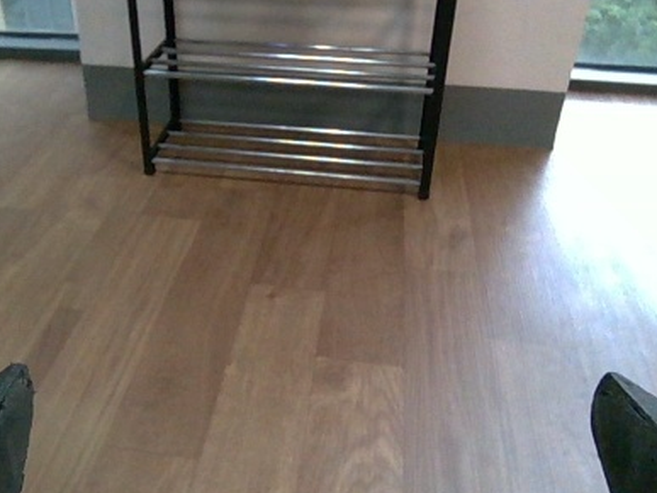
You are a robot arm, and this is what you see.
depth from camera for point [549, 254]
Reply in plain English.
Point [549, 254] sits 1.036 meters from the camera.

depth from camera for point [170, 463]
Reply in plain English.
Point [170, 463] sits 0.692 meters from the camera.

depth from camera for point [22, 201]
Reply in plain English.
Point [22, 201] sits 1.087 meters from the camera.

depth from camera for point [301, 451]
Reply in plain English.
Point [301, 451] sits 0.715 meters from the camera.

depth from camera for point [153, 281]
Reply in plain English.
Point [153, 281] sits 0.933 meters from the camera.

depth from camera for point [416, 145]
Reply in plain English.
Point [416, 145] sits 1.272 meters from the camera.

